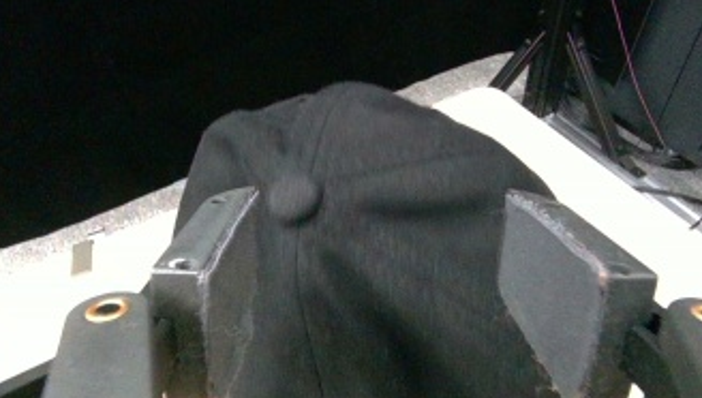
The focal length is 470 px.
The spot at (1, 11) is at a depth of 0.82 metres.
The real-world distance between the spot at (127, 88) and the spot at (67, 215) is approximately 0.39 metres.
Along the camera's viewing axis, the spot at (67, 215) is 1.15 metres out.
